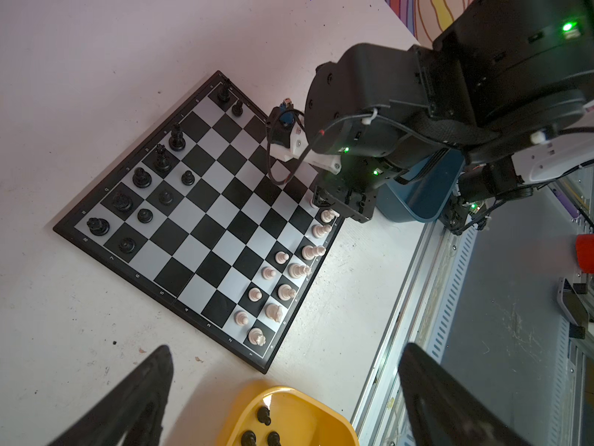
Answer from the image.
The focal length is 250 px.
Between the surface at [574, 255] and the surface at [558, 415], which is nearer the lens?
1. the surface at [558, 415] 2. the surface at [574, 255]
1
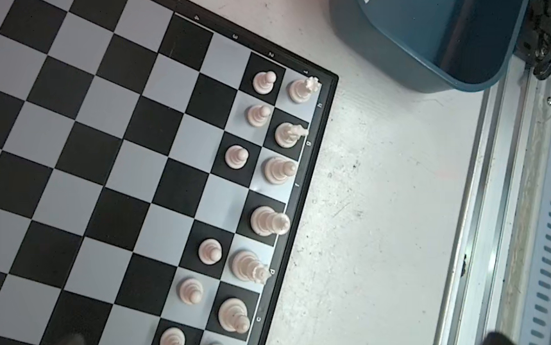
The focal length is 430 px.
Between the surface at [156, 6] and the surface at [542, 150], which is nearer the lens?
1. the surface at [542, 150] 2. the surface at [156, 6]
2
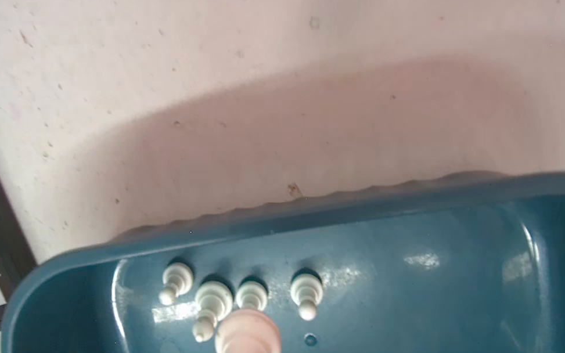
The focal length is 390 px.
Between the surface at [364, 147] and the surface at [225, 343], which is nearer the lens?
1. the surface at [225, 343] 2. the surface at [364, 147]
1
